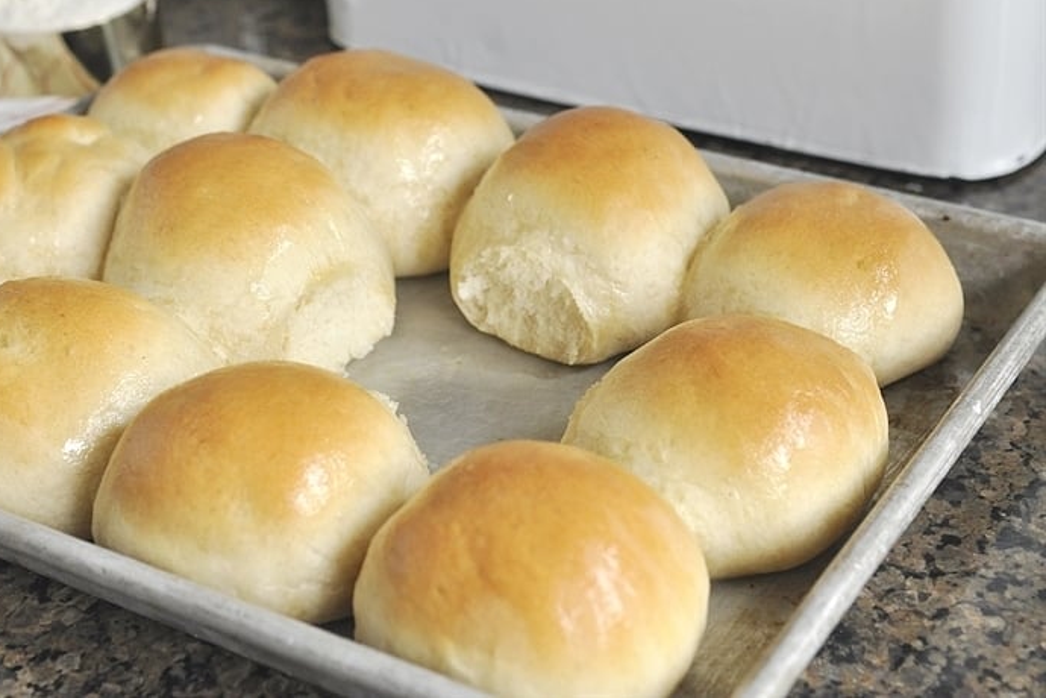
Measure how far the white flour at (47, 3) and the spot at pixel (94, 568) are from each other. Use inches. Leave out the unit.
14.9
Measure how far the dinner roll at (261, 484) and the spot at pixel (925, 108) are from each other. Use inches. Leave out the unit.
11.2
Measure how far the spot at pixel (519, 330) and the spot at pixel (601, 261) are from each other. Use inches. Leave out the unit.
1.6
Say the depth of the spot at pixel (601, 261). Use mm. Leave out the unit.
731
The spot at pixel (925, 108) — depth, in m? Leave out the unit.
0.794
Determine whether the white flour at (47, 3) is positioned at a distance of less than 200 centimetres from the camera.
Yes.
